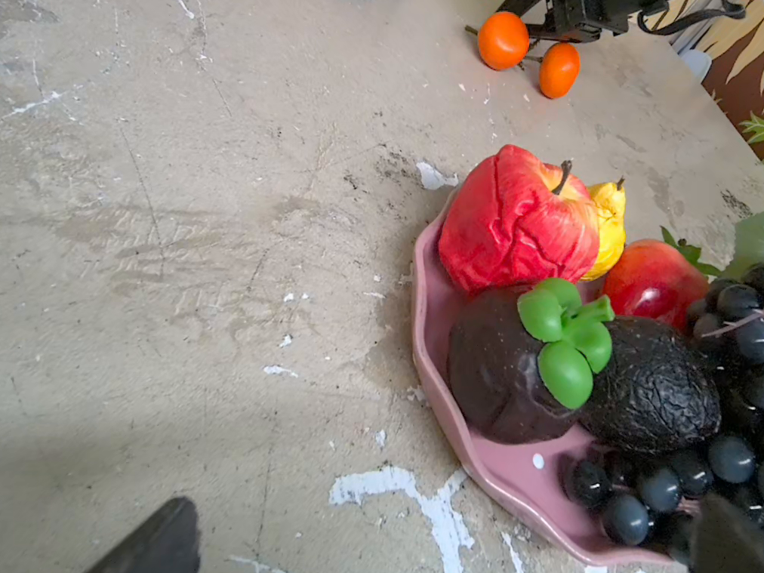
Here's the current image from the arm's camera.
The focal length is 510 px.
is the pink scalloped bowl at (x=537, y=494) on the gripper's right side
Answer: yes
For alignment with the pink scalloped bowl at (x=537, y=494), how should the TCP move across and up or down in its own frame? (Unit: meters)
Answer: Shift 0.039 meters to the right and 0.100 meters down.
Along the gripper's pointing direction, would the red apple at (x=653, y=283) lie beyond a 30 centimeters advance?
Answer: no
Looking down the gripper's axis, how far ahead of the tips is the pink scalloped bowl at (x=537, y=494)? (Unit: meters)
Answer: About 0.086 meters along the axis.
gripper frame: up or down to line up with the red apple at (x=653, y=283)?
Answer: To aim directly at the red apple at (x=653, y=283), the end effector must shift, in its own frame, down.
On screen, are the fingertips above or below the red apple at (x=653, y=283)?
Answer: The fingertips appear below the red apple at (x=653, y=283) in the image.
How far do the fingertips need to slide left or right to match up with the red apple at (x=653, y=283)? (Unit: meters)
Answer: It's 0.114 meters to the right.
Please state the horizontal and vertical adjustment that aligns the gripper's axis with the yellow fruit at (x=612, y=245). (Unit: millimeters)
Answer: The alignment correction needed for the yellow fruit at (x=612, y=245) in the gripper frame is 93 millimeters to the right and 41 millimeters down.
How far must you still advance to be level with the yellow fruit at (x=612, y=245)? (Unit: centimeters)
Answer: The yellow fruit at (x=612, y=245): 18.8 centimeters.
